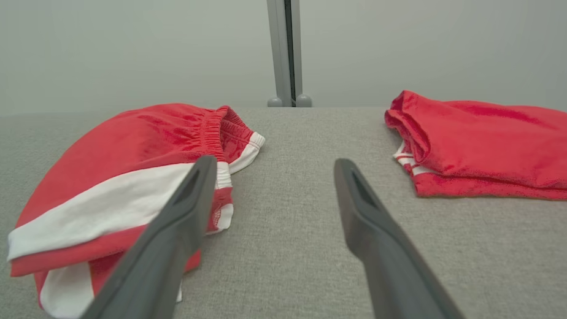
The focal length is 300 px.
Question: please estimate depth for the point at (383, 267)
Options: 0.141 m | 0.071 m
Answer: 0.071 m

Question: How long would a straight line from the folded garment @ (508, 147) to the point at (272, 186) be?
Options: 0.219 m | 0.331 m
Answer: 0.219 m

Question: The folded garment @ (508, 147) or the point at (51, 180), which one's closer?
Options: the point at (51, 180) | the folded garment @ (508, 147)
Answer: the point at (51, 180)

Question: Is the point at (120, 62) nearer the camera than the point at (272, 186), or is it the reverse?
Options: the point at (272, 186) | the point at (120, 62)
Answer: the point at (272, 186)

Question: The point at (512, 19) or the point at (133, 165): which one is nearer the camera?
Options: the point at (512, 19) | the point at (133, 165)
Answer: the point at (133, 165)

